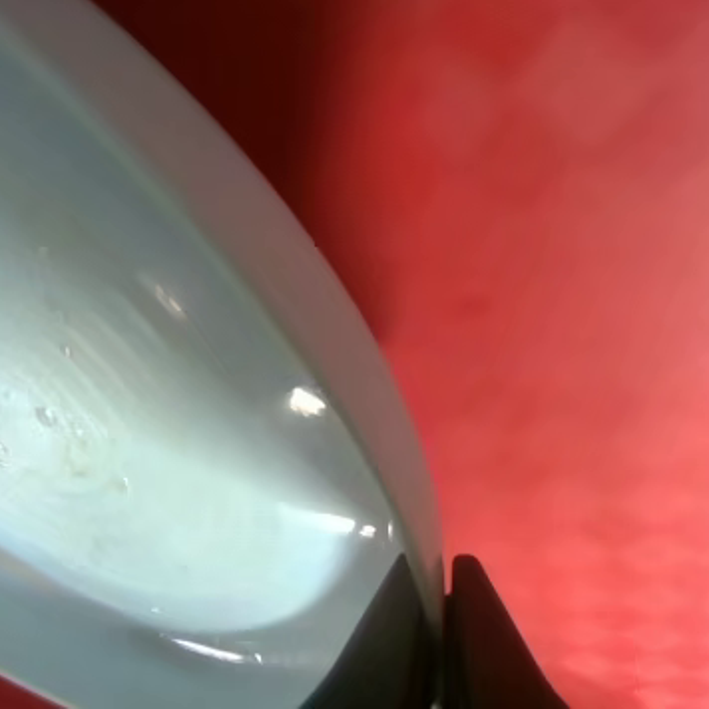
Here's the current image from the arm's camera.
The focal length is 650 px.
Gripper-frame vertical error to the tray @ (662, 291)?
Up by 0.037 meters
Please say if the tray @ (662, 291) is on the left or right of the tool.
Right
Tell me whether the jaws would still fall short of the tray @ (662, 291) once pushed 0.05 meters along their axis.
No
